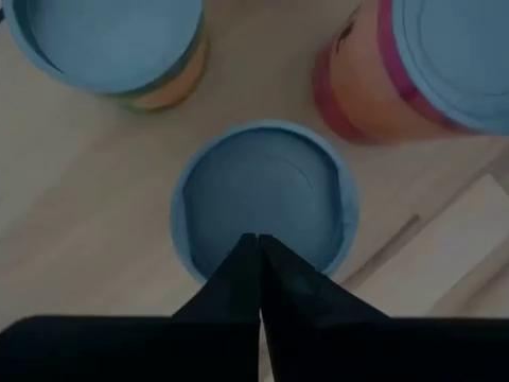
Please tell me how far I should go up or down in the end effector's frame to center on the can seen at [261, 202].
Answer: 12mm up.
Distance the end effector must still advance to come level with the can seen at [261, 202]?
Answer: 16mm.
